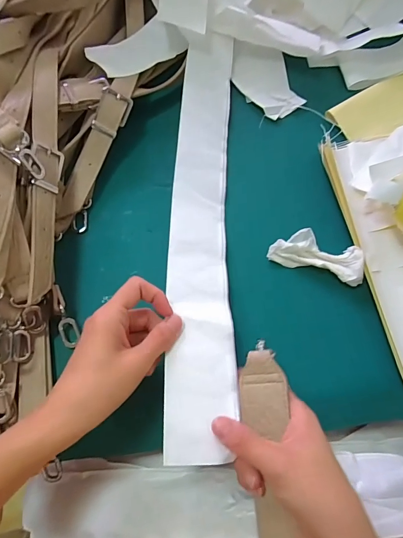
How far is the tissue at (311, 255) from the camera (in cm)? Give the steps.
Edges: (268, 248), (363, 276)
Real size ≈ 10.3 cm
Size in the image = √((363 - 268)² + (276 - 248)²) = 99 px
Focal length ≈ 350 px
Depth = focal length · real size / size in the image = 350 · 10.3 / 99 = 36.4 cm
